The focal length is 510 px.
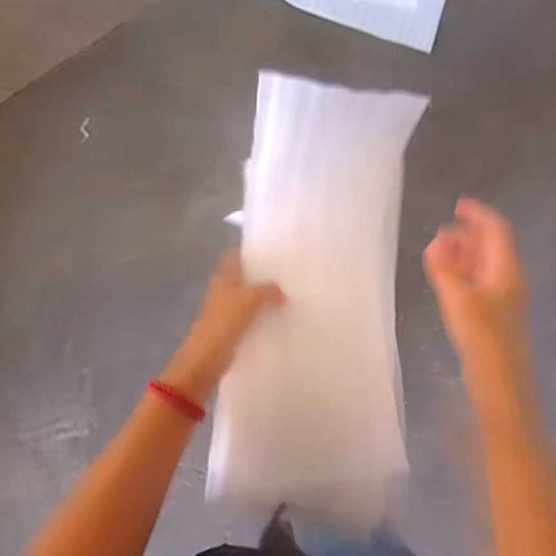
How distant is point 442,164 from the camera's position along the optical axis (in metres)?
1.80

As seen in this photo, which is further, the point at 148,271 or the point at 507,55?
the point at 507,55

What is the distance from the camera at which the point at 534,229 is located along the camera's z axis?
1655 mm

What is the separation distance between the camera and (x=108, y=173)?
159.3cm

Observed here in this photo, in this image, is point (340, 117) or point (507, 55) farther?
point (507, 55)

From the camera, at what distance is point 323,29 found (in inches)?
67.50

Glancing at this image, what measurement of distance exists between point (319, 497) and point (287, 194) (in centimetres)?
25.8

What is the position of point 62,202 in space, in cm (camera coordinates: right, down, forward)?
(-66.5, -23.3, 156.3)

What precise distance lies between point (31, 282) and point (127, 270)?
27.2 cm

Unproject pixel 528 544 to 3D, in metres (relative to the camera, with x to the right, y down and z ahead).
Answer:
(0.152, 0.161, 0.308)

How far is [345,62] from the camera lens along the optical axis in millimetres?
1719

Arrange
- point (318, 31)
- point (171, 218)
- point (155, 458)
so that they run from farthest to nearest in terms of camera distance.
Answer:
point (318, 31), point (171, 218), point (155, 458)

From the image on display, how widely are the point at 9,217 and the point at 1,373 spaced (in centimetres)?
48.3

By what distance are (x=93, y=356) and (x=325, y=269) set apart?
1116 mm

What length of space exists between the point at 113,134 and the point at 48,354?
715 millimetres

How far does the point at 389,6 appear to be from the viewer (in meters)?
1.77

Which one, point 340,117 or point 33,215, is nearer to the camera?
point 340,117

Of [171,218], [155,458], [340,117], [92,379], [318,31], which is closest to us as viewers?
[155,458]

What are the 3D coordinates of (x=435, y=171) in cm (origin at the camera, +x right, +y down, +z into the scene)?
(56.5, -38.3, 181.9)

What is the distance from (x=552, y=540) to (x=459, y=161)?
1.64 m

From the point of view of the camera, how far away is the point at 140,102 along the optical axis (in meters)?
1.65

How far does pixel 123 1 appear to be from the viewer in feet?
5.80

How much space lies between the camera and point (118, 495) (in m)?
0.34
